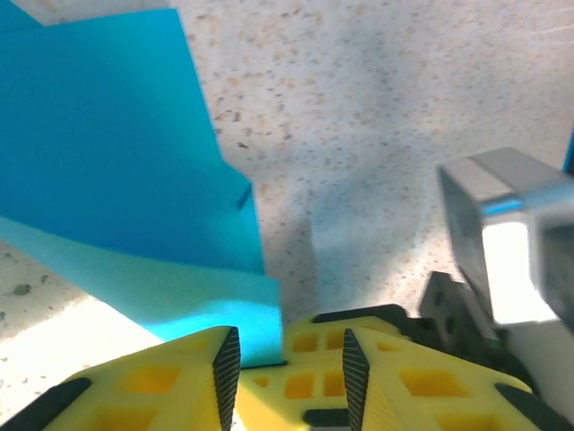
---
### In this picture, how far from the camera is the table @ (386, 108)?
174 millimeters

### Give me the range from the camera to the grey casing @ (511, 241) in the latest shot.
87 millimeters

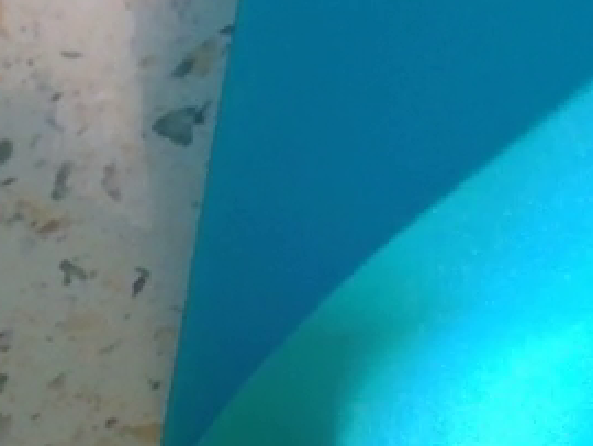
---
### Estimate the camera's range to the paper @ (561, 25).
75 millimeters

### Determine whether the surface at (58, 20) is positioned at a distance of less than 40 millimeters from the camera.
No

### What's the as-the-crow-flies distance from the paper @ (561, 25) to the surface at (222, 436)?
49 millimeters

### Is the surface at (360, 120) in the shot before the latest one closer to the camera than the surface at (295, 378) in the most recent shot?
No

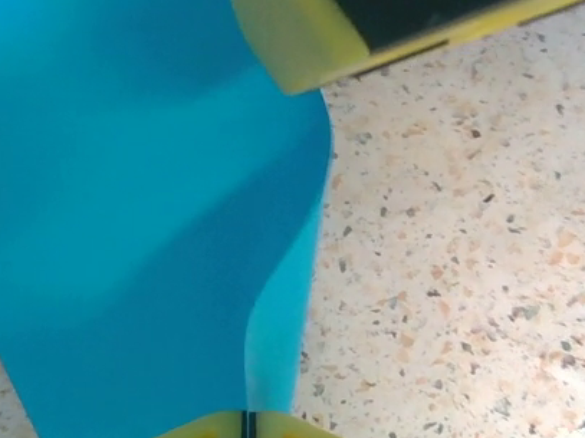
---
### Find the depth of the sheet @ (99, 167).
131 millimeters

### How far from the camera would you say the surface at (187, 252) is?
129 millimeters

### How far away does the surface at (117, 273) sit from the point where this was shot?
127 millimeters

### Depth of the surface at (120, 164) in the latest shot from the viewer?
131 millimeters

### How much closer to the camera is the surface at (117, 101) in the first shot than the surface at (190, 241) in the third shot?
41 millimeters

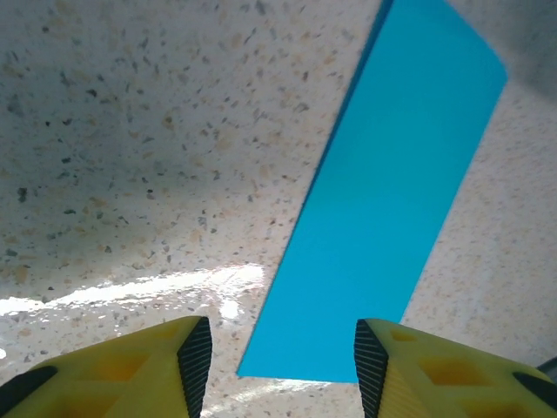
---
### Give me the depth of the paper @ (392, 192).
177 millimeters

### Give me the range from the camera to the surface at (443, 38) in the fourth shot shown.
167 millimeters

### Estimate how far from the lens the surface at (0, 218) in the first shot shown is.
79 millimeters

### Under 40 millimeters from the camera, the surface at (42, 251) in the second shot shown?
No

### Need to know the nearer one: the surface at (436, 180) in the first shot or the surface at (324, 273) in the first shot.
The surface at (324, 273) in the first shot

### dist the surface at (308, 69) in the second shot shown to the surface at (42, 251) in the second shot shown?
26 millimeters

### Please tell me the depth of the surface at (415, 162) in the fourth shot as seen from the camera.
180 millimeters

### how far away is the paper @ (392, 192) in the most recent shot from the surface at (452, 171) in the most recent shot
51 millimeters

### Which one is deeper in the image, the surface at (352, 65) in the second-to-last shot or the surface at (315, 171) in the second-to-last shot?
The surface at (315, 171) in the second-to-last shot

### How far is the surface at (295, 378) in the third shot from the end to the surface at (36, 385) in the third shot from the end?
24 millimeters

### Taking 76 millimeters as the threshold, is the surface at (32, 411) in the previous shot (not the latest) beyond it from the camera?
Yes

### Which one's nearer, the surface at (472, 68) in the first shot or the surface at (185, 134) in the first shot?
The surface at (185, 134) in the first shot

